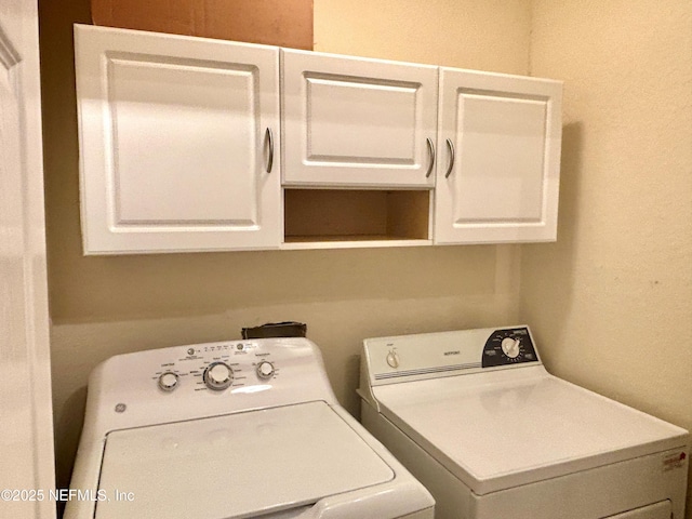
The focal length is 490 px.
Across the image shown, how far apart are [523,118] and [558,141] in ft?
0.52

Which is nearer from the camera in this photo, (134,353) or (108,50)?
(108,50)

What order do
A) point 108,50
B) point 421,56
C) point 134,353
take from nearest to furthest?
point 108,50
point 134,353
point 421,56

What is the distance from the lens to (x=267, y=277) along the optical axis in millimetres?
1698

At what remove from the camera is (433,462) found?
1289 millimetres

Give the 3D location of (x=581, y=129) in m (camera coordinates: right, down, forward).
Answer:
(0.85, -0.47, 1.78)

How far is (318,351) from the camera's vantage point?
5.21ft

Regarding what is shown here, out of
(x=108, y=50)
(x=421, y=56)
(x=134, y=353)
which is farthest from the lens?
(x=421, y=56)

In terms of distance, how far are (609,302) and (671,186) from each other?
17.0 inches

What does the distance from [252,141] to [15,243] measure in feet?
2.89

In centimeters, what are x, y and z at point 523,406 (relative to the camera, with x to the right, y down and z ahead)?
(57, 47, 158)

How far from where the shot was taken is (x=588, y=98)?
1.74 meters

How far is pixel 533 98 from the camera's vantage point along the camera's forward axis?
64.6 inches

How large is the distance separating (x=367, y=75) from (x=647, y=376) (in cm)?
128

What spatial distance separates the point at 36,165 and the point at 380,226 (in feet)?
4.44

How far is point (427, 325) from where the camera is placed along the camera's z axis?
6.41 ft

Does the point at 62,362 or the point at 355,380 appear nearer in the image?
the point at 62,362

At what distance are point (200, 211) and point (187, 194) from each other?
0.05 meters

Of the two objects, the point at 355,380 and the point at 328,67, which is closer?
the point at 328,67

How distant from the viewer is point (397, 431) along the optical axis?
148 centimetres

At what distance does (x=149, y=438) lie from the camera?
125 centimetres

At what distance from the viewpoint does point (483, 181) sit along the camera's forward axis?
159 centimetres

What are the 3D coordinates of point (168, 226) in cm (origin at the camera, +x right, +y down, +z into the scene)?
(-45, -8, 126)
